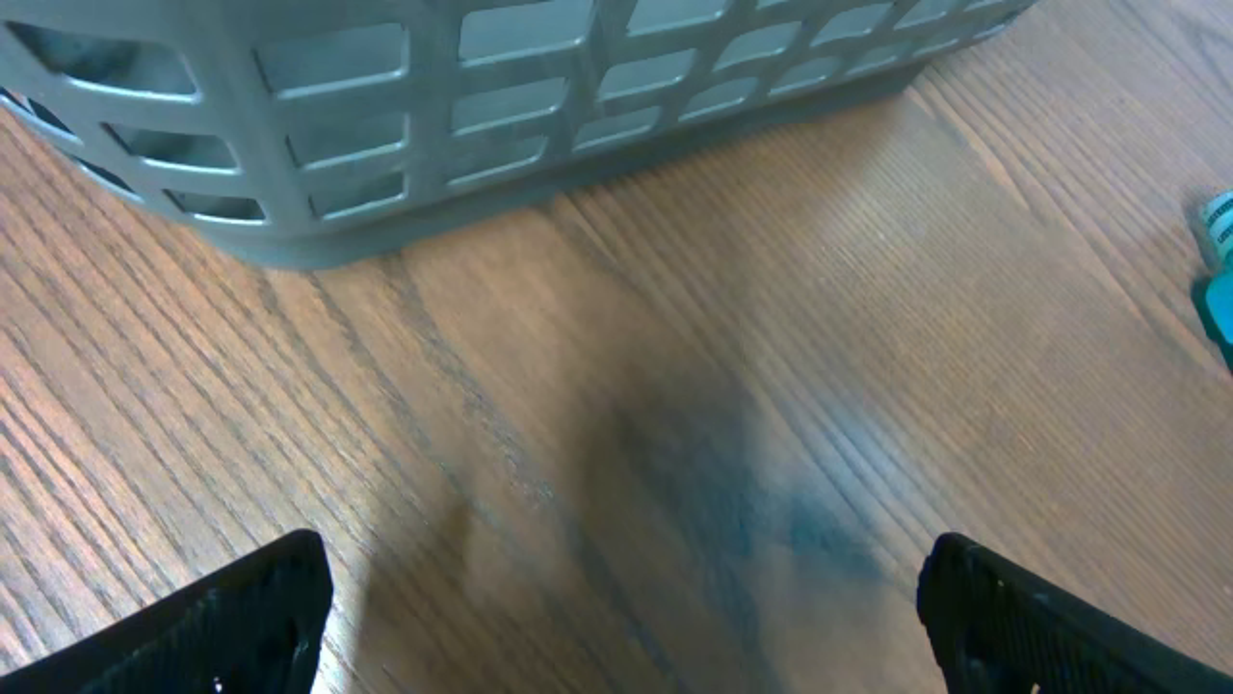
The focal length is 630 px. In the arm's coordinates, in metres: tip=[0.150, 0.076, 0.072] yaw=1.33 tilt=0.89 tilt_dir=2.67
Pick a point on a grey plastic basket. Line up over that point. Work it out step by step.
Grey plastic basket: pixel (318, 126)
Going straight down, the gripper lands at: (530, 587)
Gap right in the image ≈ -0.058 m
Gap up in the image ≈ 0.080 m
Image right, in the arm's axes = (cos(yaw), sin(yaw)) = (cos(1.33), sin(1.33)) = (0.238, 0.971)
Image up, in the arm's axes = (-sin(yaw), cos(yaw)) = (-0.971, 0.238)
Move = gap right × image right + gap up × image up = -0.058 × (0.238, 0.971) + 0.080 × (-0.971, 0.238) = (-0.091, -0.037) m
Goal = tip + move = (0.150, 0.076) + (-0.091, -0.037) = (0.059, 0.039) m
Distance to move = √((-0.091)² + (-0.037)²) = 0.098 m
Lined up before the move (within 0.02 m)? 0.098 ≥ 0.02, so no
